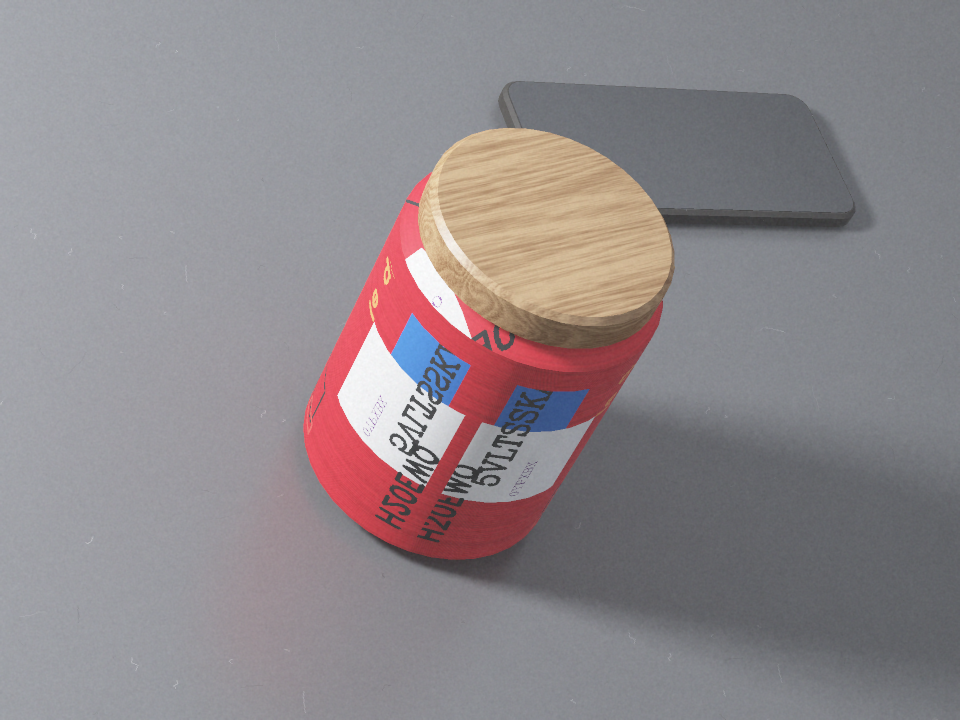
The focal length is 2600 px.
measured depth of the phone near (698, 149) - 105.4cm
measured depth of pixel (486, 443) - 82.7cm
measured depth of the jar near (488, 342) - 79.7cm
measured depth of pixel (523, 507) - 86.3cm
measured depth of pixel (683, 103) - 107.0cm
